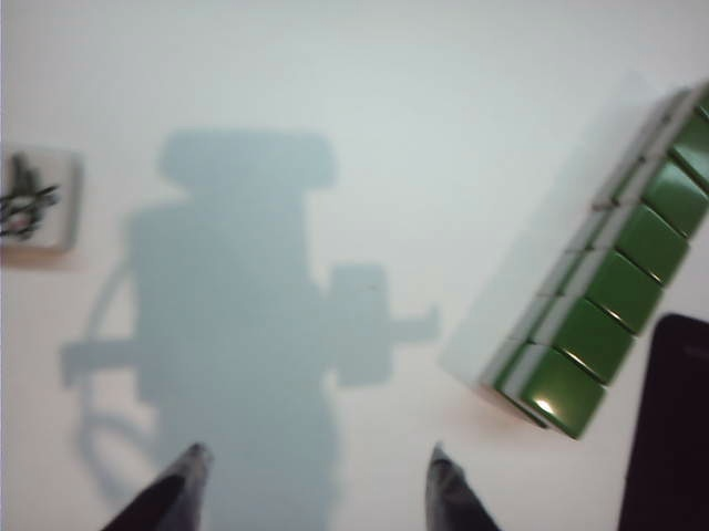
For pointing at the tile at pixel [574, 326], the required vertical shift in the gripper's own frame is down.
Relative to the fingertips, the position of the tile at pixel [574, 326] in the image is higher.
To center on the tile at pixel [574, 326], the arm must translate right.
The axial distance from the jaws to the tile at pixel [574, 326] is 16 cm.
